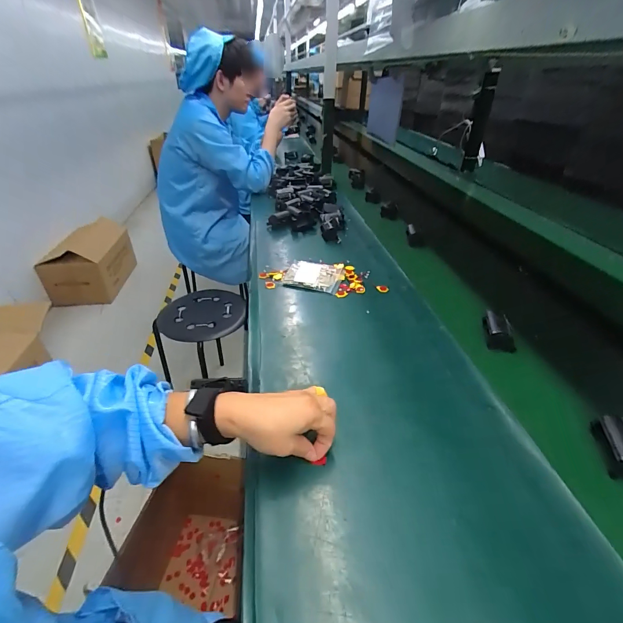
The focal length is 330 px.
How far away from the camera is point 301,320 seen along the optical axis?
2.142ft

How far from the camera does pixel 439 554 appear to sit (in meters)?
0.317

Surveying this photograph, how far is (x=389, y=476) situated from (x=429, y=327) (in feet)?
0.996

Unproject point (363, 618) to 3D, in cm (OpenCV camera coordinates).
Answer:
(4.5, 26.5, 28.8)

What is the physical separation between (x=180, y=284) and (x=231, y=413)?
2208 mm

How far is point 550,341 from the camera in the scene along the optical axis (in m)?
0.602

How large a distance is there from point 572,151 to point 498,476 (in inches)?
66.24

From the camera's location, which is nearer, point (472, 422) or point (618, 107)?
point (472, 422)

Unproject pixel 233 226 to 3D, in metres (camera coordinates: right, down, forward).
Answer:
(-0.363, -0.393, 1.545)

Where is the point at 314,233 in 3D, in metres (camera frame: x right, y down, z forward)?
(0.008, -0.231, 0.988)

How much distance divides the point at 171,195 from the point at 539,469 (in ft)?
4.968

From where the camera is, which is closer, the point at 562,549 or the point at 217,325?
the point at 562,549

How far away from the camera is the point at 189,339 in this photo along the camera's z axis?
1080 mm

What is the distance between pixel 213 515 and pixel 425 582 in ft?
2.966

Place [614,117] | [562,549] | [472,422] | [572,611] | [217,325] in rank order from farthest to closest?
[614,117]
[217,325]
[472,422]
[562,549]
[572,611]

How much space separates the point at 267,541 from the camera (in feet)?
1.118

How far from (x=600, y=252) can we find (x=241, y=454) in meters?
1.192

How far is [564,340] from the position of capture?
590mm

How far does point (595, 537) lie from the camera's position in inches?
12.90

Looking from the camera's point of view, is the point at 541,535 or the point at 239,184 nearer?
the point at 541,535

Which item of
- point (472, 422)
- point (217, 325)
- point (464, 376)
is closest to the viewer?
point (472, 422)

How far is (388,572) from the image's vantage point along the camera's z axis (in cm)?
31.1

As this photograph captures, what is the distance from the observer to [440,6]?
0.576 meters
